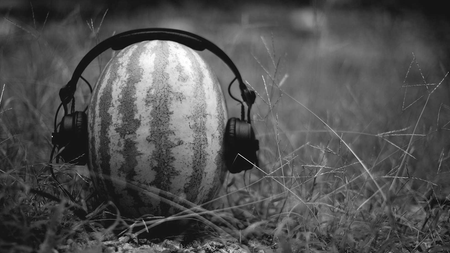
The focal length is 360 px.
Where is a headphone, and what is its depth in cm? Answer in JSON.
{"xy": [79, 119], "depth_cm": 46.7}
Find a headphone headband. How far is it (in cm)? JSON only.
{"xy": [153, 36], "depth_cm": 48.7}
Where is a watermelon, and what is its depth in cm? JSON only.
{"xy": [156, 130], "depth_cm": 44.5}
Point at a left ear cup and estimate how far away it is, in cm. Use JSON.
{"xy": [239, 146], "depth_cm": 48.2}
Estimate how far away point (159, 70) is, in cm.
45.6
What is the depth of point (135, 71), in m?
0.456
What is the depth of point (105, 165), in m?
0.457
